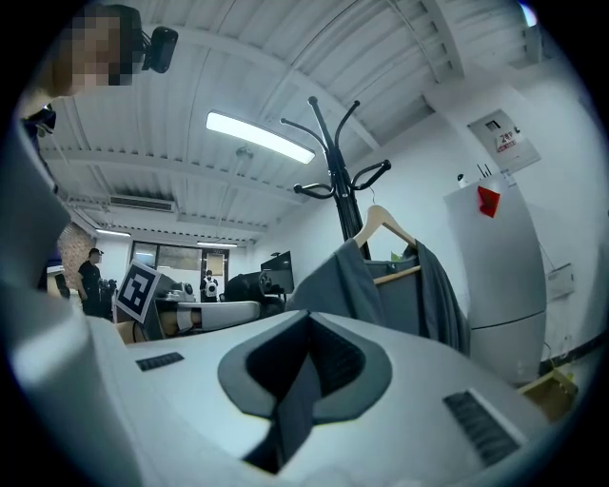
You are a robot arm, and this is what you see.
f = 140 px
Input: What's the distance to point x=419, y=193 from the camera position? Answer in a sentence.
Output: Relative to the camera, point x=419, y=193 sits at a depth of 46.8in.
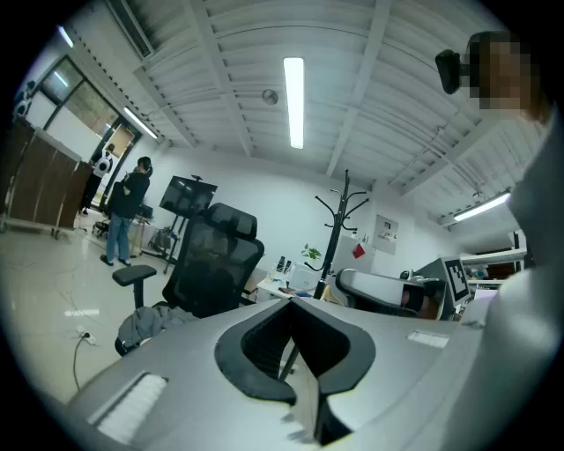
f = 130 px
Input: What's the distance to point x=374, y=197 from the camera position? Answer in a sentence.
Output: Relative to the camera, point x=374, y=197 sits at a depth of 80.1in.
